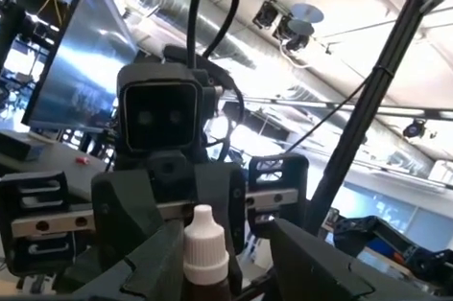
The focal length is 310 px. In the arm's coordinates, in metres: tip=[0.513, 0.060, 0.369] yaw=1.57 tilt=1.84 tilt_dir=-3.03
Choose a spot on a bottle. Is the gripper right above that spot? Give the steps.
Bottle: pixel (204, 268)
Going straight down, the gripper lands at: (215, 256)
Error right in the image: about -0.002 m
Error up in the image: about -0.005 m
Image right, in the arm's axes = (cos(yaw), sin(yaw)) = (cos(1.57), sin(1.57)) = (0.001, 1.000)
Image up, in the arm's axes = (-sin(yaw), cos(yaw)) = (-1.000, 0.001)
Move = error right * image right + error up * image up = -0.002 * (0.001, 1.000) + (-0.005) * (-1.000, 0.001) = (0.005, -0.002) m
Target = tip + move = (0.513, 0.060) + (0.005, -0.002) = (0.518, 0.058) m
Length of the move = sqrt(0.005^2 + (-0.002)^2) = 0.005 m
Lined up (within 0.02 m)? 0.005 < 0.02, so yes
